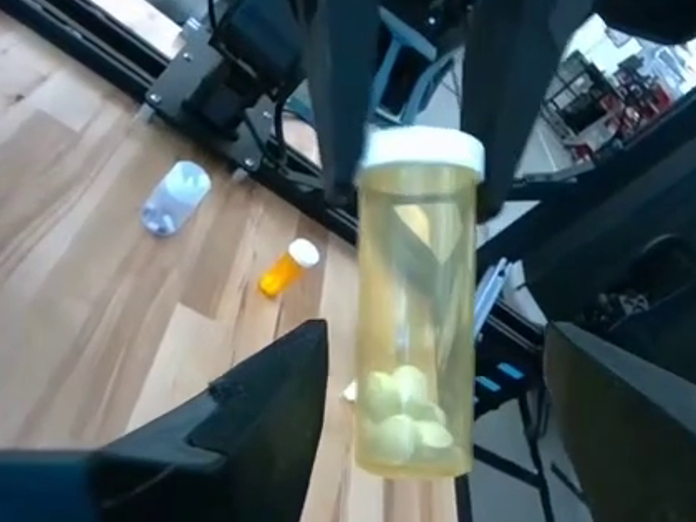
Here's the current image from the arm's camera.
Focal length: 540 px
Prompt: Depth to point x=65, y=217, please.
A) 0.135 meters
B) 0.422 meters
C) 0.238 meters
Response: B

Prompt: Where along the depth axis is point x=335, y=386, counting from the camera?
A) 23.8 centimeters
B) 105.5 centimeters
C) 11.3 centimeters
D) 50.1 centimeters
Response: D

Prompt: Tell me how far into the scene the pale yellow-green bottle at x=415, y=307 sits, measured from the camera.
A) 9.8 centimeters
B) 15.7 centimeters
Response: A

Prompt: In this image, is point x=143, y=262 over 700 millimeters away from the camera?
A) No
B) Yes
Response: A

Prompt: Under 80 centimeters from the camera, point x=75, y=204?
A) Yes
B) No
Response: A

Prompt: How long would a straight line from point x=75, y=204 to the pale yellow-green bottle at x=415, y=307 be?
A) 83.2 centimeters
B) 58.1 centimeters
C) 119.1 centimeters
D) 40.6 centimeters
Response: D

